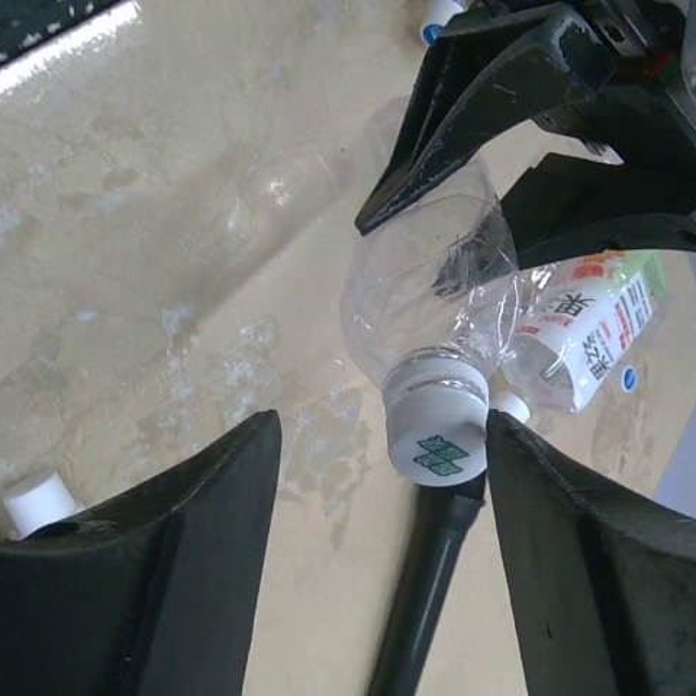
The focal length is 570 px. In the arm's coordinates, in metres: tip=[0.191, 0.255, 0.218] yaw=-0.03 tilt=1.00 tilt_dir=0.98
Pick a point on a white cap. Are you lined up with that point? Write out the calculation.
White cap: at (38, 500)
Spot straight below the gripper: (139, 364)
Offset right in the image ~ -0.054 m
Offset up in the image ~ -0.059 m
Image right, in the arm's axes = (cos(yaw), sin(yaw)) = (cos(-0.03), sin(-0.03)) = (1.000, -0.030)
Image up, in the arm's axes = (-sin(yaw), cos(yaw)) = (0.030, 1.000)
Move = offset right * image right + offset up * image up = -0.054 * (1.000, -0.030) + (-0.059) * (0.030, 1.000) = (-0.056, -0.057) m
Target = tip + move = (0.191, 0.255) + (-0.056, -0.057) = (0.135, 0.198) m
Distance to move = sqrt((-0.056)**2 + (-0.057)**2) = 0.080 m
Lined up (within 0.02 m)? 0.080 >= 0.02, so no
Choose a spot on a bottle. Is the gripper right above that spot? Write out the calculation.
Bottle: at (431, 290)
Spot straight below the gripper: (139, 364)
Offset right in the image ~ 0.031 m
Offset up in the image ~ 0.036 m
Image right, in the arm's axes = (cos(yaw), sin(yaw)) = (cos(-0.03), sin(-0.03)) = (1.000, -0.030)
Image up, in the arm's axes = (-sin(yaw), cos(yaw)) = (0.030, 1.000)
Move = offset right * image right + offset up * image up = 0.031 * (1.000, -0.030) + 0.036 * (0.030, 1.000) = (0.032, 0.035) m
Target = tip + move = (0.191, 0.255) + (0.032, 0.035) = (0.223, 0.290) m
Distance to move = sqrt(0.032**2 + 0.035**2) = 0.047 m
Lined up (within 0.02 m)? 0.047 >= 0.02, so no
